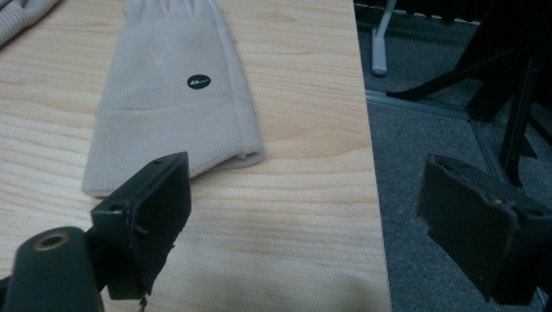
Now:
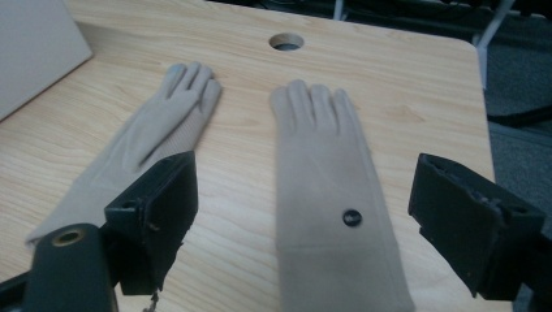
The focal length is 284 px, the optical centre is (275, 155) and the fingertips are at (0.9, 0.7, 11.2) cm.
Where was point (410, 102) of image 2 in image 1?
[284, 9]
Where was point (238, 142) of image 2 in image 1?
[76, 39]
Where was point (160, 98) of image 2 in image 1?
out of view
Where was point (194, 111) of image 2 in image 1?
[12, 5]
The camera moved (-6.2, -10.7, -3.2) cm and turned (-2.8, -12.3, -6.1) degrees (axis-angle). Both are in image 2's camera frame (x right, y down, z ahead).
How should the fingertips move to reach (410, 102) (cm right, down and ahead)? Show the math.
Match in image 1: (284, 9)
Lens distortion: small
With the camera's turn undone = (284, 9) rotated by (2.8, 12.3, 6.1) degrees = (365, -10)
Disparity in y = -10 - 102 = -112 px
Pixels from centre = -10 - 155 = -165 px
Depth = (focal length * move down - pixels from centre * move ahead) / disparity = (284 * (-10.7) - (-165) * (-3.2)) / (-112) = (-3038.8 - 528) / (-112) = -3566.8 / (-112) = 31.8 cm
Right of the camera ~ 15.3 cm
Down from the camera ~ -6.1 cm
Offset = (right, down, depth) - fingertips = (15.3, -6.1, 31.8) - (0.9, 0.7, 11.2) = (14.4, -6.8, 20.6) cm
Between the fingers? no
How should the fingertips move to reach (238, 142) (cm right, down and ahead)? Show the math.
Match in image 1: (76, 39)
Lens distortion: small
With the camera's turn undone = (76, 39) rotated by (2.8, 12.3, 6.1) degrees = (165, 21)
Disparity in y = 21 - 142 = -121 px
Pixels from centre = 21 - 155 = -134 px
Depth = (focal length * move down - pixels from centre * move ahead) / disparity = (284 * (-10.7) - (-134) * (-3.2)) / (-121) = (-3038.8 - 428.8) / (-121) = -3467.6 / (-121) = 28.7 cm
Right of the camera = (x - centre x) * depth / focal length = (238 - 275) * 28.7 / 284 = -3.7 cm
Down from the camera = (y - centre y) * depth / focal length = (142 - 155) * 28.7 / 284 = -1.3 cm
Offset = (right, down, depth) - fingertips = (-3.7, -1.3, 28.7) - (0.9, 0.7, 11.2) = (-4.6, -2.0, 17.5) cm
Between the fingers? no
